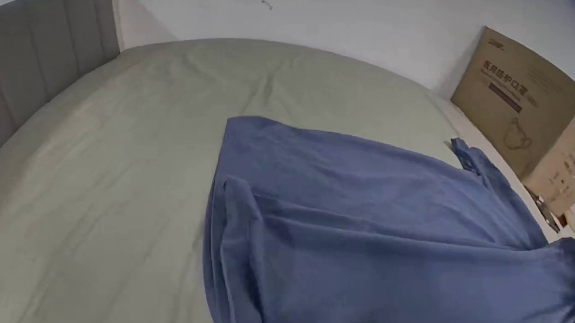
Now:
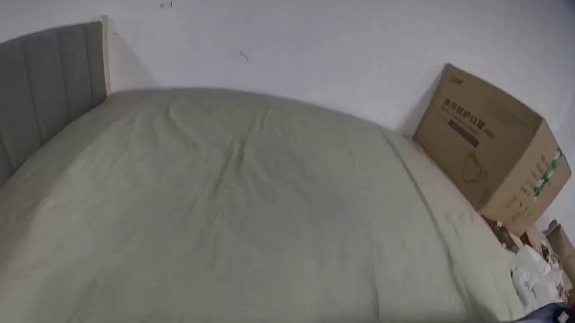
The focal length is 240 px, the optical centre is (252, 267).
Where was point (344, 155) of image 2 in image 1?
[384, 101]
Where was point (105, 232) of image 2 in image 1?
[102, 166]
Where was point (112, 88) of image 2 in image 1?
[126, 45]
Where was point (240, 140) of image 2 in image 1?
[266, 77]
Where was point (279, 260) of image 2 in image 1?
[319, 193]
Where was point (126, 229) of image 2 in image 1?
[126, 160]
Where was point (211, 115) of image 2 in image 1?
[233, 58]
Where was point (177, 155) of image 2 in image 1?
[193, 90]
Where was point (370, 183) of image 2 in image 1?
[415, 129]
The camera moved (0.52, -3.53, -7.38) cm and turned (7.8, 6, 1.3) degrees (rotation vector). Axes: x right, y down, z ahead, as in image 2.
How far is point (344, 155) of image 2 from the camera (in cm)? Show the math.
In image 1: (384, 101)
Lens distortion: too large to triangulate
Depth by eye ≈ 57.1 cm
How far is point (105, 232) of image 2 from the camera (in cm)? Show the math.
In image 1: (102, 166)
Lens distortion: too large to triangulate
Depth by eye ≈ 30.2 cm
